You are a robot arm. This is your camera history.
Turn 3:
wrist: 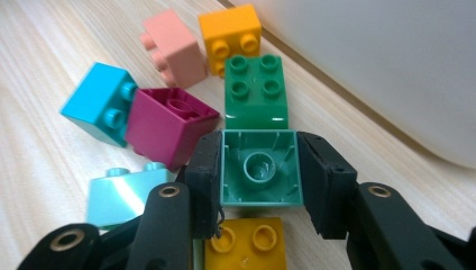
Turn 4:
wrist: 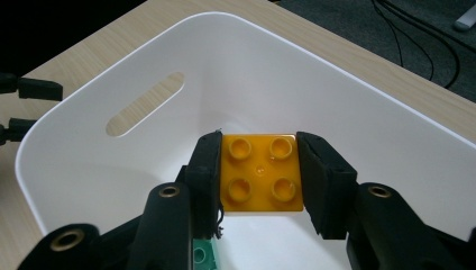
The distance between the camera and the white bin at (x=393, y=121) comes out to 6 in.
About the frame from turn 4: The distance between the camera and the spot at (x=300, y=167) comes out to 4 in.
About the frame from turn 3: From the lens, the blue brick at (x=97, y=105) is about 4 in away.
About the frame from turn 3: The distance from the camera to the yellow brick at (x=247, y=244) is 4 in.
